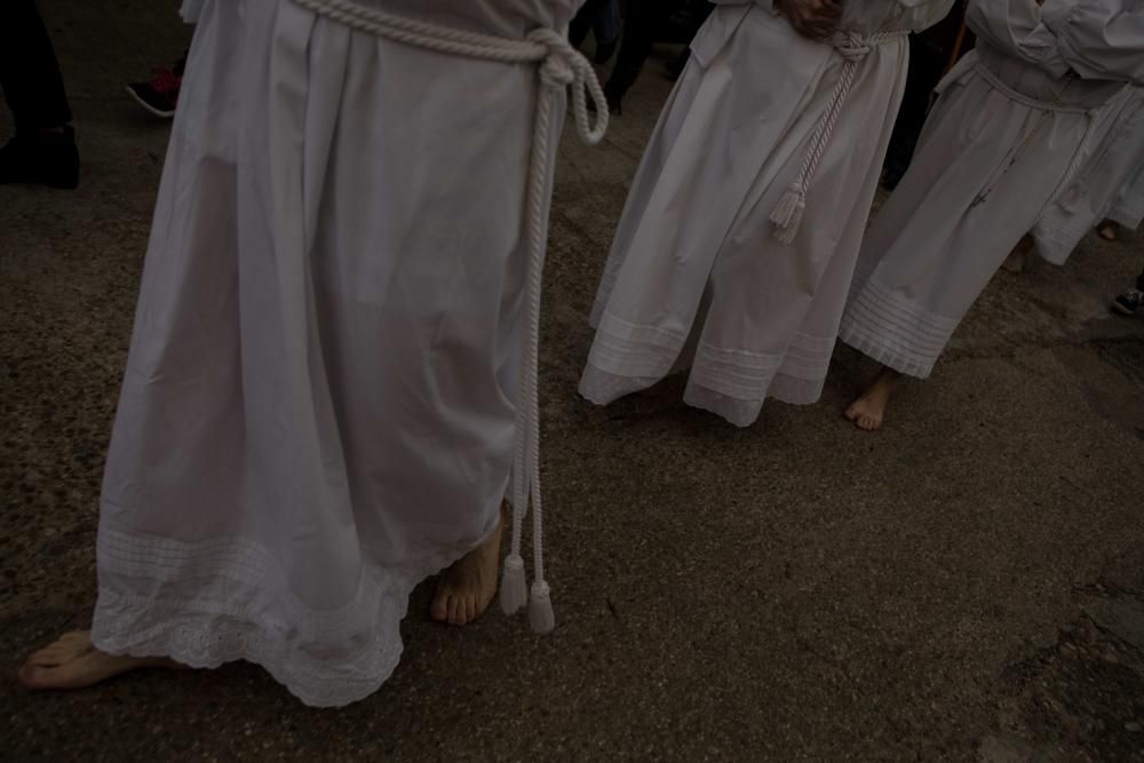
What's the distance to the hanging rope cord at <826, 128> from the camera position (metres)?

Maybe 2.155 m.

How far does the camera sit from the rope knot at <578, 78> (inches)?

It's 55.5 in away.

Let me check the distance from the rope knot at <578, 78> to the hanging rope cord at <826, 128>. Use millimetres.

Around 924 mm.

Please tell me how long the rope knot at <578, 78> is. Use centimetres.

I make the rope knot at <578, 78> about 17.2 cm.

